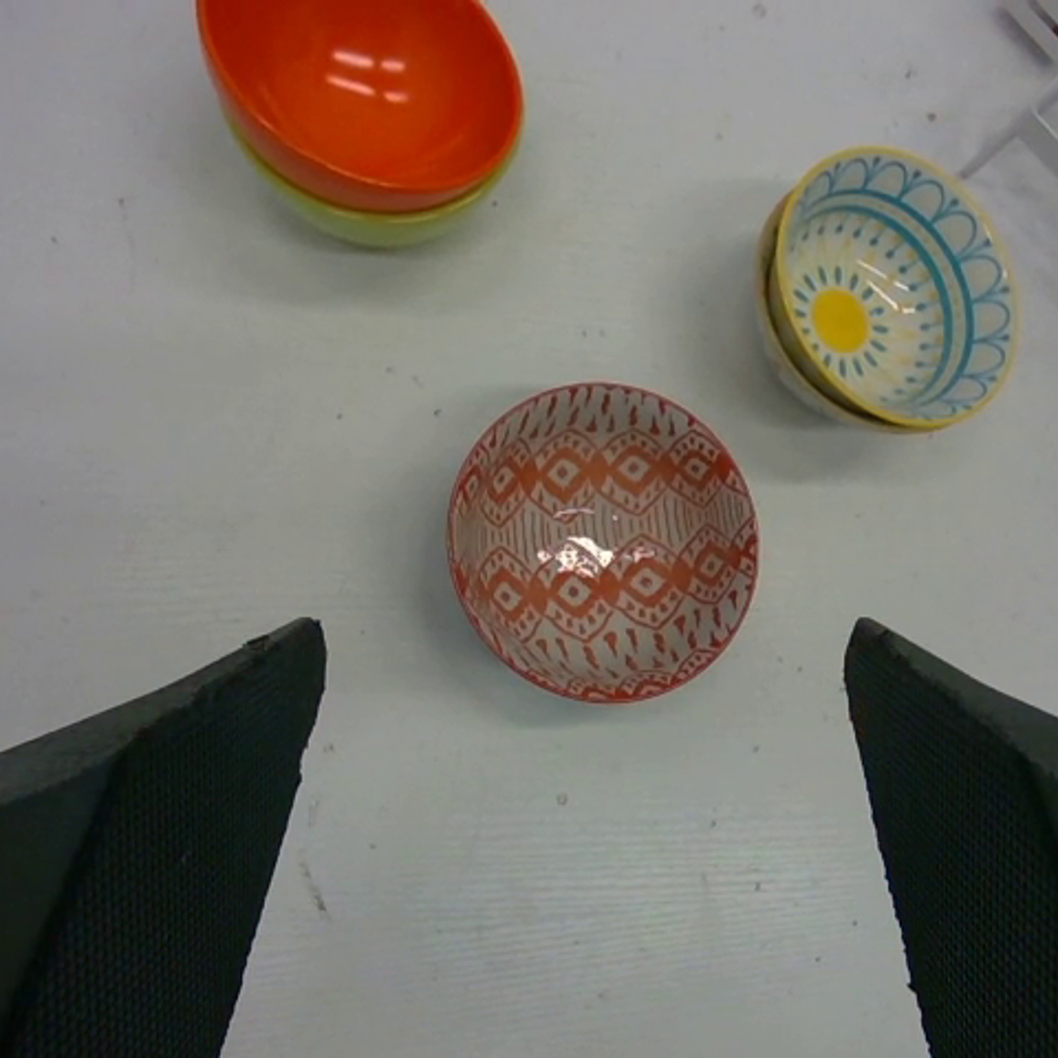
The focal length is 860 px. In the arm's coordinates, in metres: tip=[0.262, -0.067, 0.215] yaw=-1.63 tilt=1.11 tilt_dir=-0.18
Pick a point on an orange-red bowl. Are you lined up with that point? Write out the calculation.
Orange-red bowl: pixel (384, 104)
Spot straight below the gripper: (466, 723)
Gap right in the picture ≈ -0.049 m
Gap up in the picture ≈ 0.238 m
Picture right, in the arm's axes = (cos(yaw), sin(yaw)) = (cos(-1.63), sin(-1.63)) = (-0.059, -0.998)
Picture up, in the arm's axes = (-sin(yaw), cos(yaw)) = (0.998, -0.059)
Move = gap right * picture right + gap up * picture up = -0.049 * (-0.059, -0.998) + 0.238 * (0.998, -0.059) = (0.240, 0.035) m
Target = tip + move = (0.262, -0.067) + (0.240, 0.035) = (0.502, -0.032) m
Length of the move = sqrt(0.240^2 + 0.035^2) = 0.243 m
Lined up (within 0.02 m)? 0.243 >= 0.02, so no
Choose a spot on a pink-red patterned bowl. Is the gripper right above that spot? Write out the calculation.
Pink-red patterned bowl: pixel (600, 519)
Spot straight below the gripper: (466, 723)
Gap right in the picture ≈ 0.049 m
Gap up in the picture ≈ 0.082 m
Picture right, in the arm's axes = (cos(yaw), sin(yaw)) = (cos(-1.63), sin(-1.63)) = (-0.059, -0.998)
Picture up, in the arm's axes = (-sin(yaw), cos(yaw)) = (0.998, -0.059)
Move = gap right * picture right + gap up * picture up = 0.049 * (-0.059, -0.998) + 0.082 * (0.998, -0.059) = (0.079, -0.054) m
Target = tip + move = (0.262, -0.067) + (0.079, -0.054) = (0.341, -0.121) m
Length of the move = sqrt(0.079^2 + (-0.054)^2) = 0.096 m
Lined up (within 0.02 m)? 0.096 >= 0.02, so no
